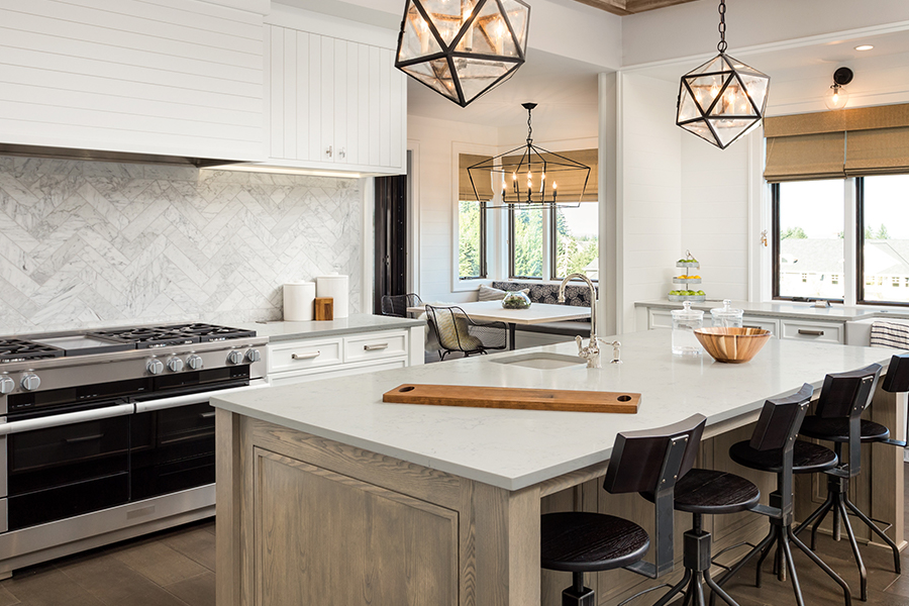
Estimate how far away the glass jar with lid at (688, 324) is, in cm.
357.4
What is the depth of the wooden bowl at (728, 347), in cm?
334.8
